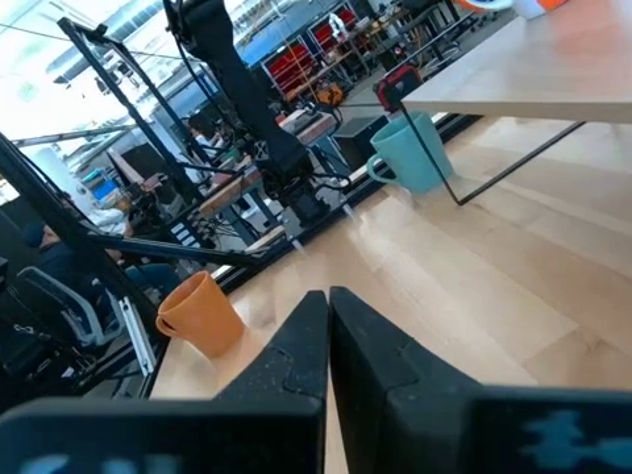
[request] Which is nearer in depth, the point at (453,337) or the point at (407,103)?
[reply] The point at (453,337).
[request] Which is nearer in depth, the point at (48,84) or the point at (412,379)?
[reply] The point at (412,379).
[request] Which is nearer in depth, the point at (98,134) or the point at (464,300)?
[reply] The point at (464,300).
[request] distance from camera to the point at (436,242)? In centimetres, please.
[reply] 50.7 cm.
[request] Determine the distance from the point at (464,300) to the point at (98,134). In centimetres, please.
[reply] 482.1 cm.
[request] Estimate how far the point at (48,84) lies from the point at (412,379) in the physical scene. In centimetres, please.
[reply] 527.0 cm.
